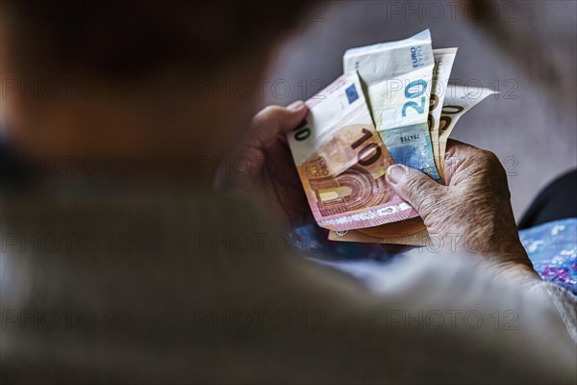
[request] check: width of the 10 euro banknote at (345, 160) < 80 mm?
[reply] Yes
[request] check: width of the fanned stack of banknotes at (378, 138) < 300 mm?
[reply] Yes
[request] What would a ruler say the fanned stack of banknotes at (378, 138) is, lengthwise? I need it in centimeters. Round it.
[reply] Best guess, 16 cm.
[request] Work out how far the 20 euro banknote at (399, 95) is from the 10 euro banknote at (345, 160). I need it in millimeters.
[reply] The distance is about 66 mm.
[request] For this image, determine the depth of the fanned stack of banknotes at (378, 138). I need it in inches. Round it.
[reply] The camera is 25 in from the fanned stack of banknotes at (378, 138).
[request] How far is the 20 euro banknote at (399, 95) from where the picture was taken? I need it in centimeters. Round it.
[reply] 62 cm from the camera.
